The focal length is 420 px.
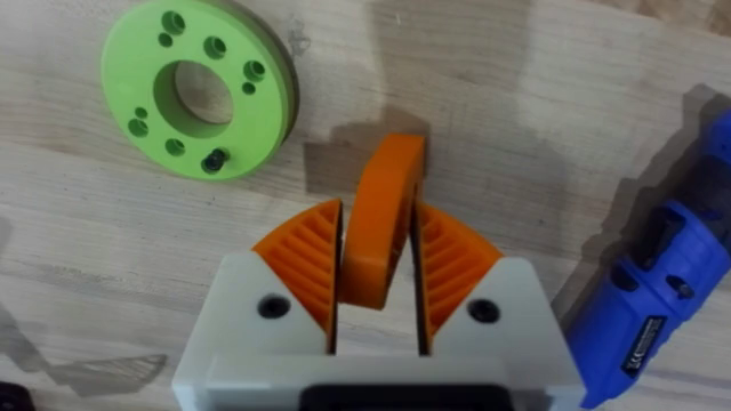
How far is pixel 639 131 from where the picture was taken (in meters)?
0.232

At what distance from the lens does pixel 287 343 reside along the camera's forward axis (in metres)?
0.123

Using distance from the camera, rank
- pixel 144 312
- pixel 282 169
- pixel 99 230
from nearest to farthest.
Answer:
pixel 282 169, pixel 99 230, pixel 144 312

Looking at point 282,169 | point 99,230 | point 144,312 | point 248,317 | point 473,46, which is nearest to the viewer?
point 248,317

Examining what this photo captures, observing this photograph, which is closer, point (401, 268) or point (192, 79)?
point (192, 79)

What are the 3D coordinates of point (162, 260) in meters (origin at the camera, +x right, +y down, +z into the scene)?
(-0.140, 0.042, 0.283)

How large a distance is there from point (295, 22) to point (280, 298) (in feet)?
0.452

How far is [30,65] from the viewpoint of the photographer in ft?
0.718

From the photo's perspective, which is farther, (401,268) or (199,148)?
(401,268)

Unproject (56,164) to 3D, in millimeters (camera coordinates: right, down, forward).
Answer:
(-186, -21, 248)

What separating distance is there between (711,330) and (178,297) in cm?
38.5

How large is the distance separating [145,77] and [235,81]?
44 millimetres

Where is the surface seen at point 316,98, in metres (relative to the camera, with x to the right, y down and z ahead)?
(-0.029, -0.055, 0.226)

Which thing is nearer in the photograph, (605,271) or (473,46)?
(473,46)

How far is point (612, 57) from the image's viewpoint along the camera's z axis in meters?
0.213

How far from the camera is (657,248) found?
23.1 centimetres

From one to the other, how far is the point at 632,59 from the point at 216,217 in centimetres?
25.1

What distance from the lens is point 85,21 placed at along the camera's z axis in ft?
0.681

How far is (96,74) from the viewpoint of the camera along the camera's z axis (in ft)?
0.725

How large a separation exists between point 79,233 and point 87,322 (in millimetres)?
85

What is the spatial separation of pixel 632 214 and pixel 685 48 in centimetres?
9.8

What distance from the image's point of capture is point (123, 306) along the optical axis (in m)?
0.305

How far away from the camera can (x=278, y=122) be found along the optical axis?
8.34 inches
